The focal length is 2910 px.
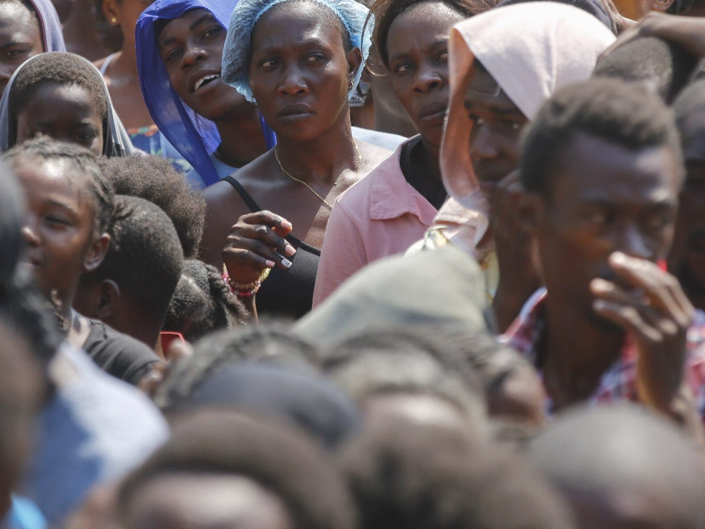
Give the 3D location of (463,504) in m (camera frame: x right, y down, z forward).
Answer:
(0.14, 0.31, 3.78)

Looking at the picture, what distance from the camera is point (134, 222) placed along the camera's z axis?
851cm

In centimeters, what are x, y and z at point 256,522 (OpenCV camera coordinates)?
(-12, 32, 357)

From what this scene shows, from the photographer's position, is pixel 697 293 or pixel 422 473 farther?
pixel 697 293

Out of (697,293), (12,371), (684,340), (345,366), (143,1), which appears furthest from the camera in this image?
(143,1)

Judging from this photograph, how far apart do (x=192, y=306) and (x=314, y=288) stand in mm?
642

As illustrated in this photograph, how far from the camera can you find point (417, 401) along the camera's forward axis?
4.40m

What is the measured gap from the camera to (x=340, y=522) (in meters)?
3.67

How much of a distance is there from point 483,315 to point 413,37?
333 cm

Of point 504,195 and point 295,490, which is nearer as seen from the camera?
point 295,490

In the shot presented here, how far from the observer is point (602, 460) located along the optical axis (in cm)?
434

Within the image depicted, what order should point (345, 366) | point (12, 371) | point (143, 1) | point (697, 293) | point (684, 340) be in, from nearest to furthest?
point (12, 371), point (345, 366), point (684, 340), point (697, 293), point (143, 1)

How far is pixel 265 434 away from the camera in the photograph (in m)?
3.73

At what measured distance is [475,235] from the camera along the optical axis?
7163 millimetres

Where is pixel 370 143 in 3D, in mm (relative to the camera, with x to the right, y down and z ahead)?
(62, -419, 10048)

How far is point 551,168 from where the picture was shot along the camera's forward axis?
598 cm

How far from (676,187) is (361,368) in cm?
152

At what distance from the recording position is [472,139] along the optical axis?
7309 millimetres

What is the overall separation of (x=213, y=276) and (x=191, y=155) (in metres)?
1.35

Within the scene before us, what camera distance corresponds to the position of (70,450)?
16.0 ft

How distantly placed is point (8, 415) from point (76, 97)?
5.67 meters

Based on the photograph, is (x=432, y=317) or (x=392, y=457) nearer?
(x=392, y=457)

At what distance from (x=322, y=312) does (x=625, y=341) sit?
2.45 feet
